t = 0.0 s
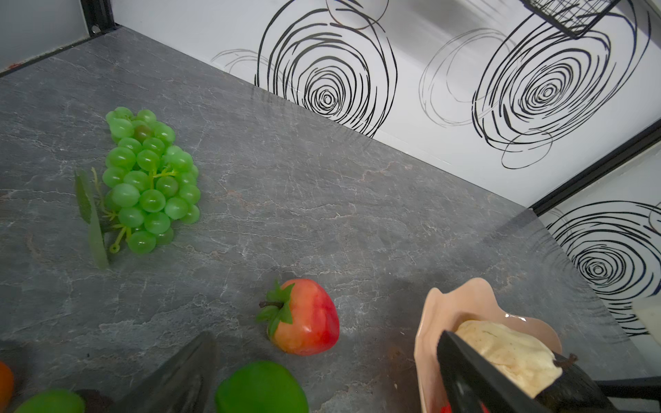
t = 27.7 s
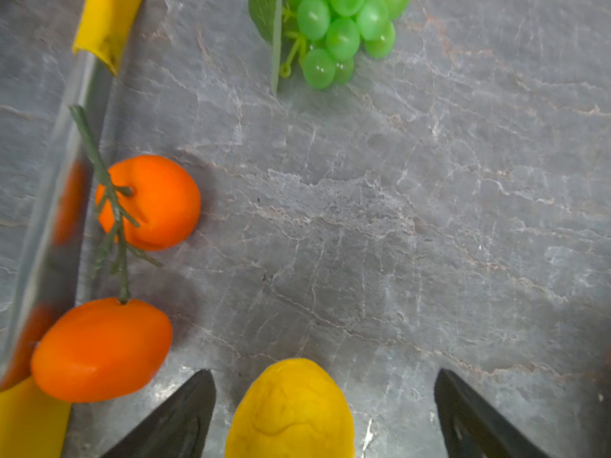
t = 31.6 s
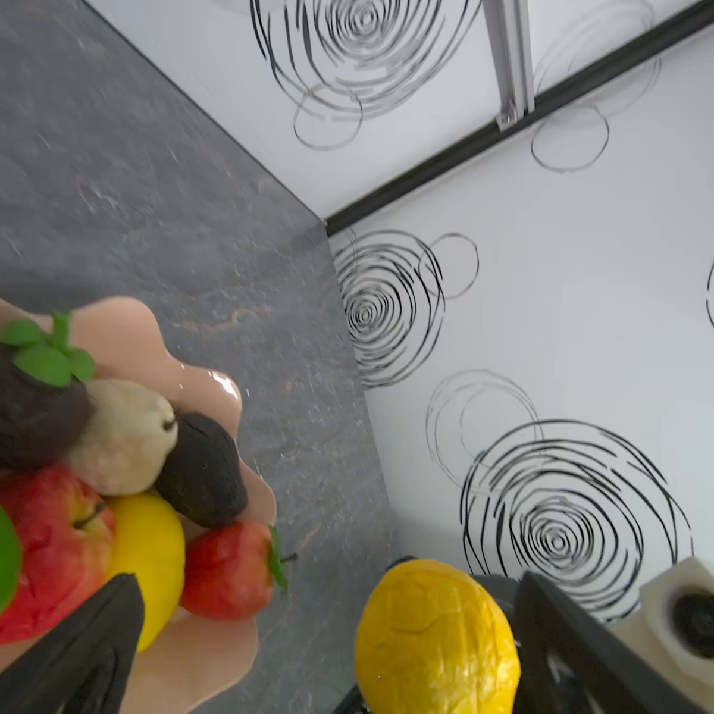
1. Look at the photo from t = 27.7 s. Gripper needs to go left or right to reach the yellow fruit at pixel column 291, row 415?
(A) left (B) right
(A) left
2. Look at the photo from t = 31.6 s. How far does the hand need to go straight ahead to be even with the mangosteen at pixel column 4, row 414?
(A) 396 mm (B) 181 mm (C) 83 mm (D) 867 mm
(C) 83 mm
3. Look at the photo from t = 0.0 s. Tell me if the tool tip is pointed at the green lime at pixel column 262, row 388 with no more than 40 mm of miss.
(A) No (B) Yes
(A) No
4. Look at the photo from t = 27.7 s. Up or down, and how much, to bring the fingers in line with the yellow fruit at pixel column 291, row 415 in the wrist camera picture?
15 mm down
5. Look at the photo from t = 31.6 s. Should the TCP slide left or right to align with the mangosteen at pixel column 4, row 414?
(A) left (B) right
(A) left
